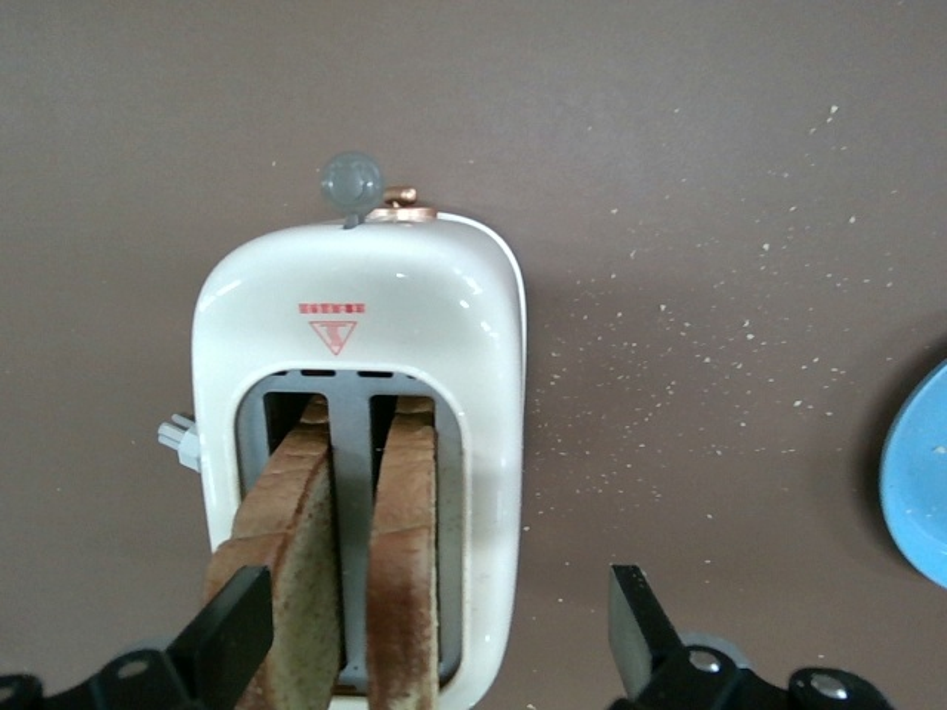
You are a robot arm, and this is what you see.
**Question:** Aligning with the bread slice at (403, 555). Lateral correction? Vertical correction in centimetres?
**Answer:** 1.1 cm to the left; 0.7 cm up.

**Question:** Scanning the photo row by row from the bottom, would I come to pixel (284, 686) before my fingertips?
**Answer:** Yes.

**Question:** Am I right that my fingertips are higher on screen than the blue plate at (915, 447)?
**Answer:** No.

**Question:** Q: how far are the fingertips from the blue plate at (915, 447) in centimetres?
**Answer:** 35.1 cm.

